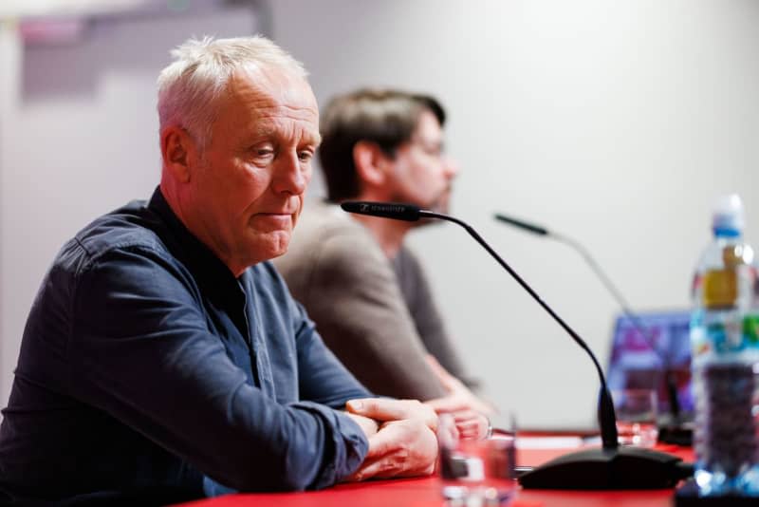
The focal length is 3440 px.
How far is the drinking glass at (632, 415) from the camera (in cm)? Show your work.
Opposite edges: (636, 388), (636, 446)
True span across the line of sight ≈ 5.7 cm
Span in pixels = 446 − 388 = 58 px
Depth = focal length × true span ÷ span in pixels = 3440 × 5.7 ÷ 58 = 338.1 cm
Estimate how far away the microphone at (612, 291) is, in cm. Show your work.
Opposite edges: (495, 212), (680, 428)
True span across the line of sight ≈ 29.5 cm
Span in pixels = √((680 − 495)² + (428 − 212)²) = 284 px
Depth = focal length × true span ÷ span in pixels = 3440 × 29.5 ÷ 284 = 357.3 cm
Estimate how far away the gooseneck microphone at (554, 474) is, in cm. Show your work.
Opposite edges: (371, 201), (619, 488)
True span across the line of sight ≈ 32.8 cm
Span in pixels = √((619 − 371)² + (488 − 201)²) = 379 px
Depth = focal length × true span ÷ span in pixels = 3440 × 32.8 ÷ 379 = 297.7 cm
